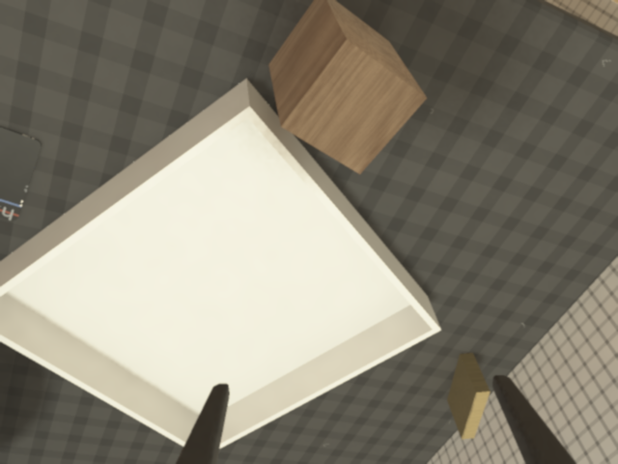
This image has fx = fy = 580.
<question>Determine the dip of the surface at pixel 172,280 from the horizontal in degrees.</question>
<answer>0°.</answer>
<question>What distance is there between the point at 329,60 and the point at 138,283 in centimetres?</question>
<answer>19.7 centimetres.</answer>
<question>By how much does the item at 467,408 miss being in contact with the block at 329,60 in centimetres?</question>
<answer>22.9 centimetres.</answer>
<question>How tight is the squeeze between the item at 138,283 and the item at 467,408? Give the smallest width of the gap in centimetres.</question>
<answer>7.2 centimetres.</answer>
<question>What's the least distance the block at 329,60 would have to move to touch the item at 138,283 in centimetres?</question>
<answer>1.3 centimetres.</answer>
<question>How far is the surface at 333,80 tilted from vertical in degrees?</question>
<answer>90°.</answer>
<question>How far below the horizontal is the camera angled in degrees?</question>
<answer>51°.</answer>
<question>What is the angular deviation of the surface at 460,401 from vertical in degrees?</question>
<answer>0°.</answer>
